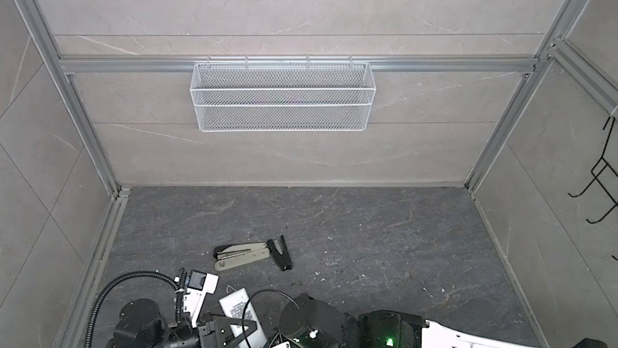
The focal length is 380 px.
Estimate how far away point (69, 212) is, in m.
1.01
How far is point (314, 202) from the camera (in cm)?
119.3
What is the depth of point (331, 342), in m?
0.47
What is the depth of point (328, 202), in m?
1.19
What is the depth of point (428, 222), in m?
1.14
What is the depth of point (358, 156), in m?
1.18
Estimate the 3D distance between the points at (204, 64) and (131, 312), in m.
0.63
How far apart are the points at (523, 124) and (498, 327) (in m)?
0.56
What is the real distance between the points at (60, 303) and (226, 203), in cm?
53.1
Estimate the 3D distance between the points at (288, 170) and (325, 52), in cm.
39.9
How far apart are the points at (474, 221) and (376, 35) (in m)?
0.63
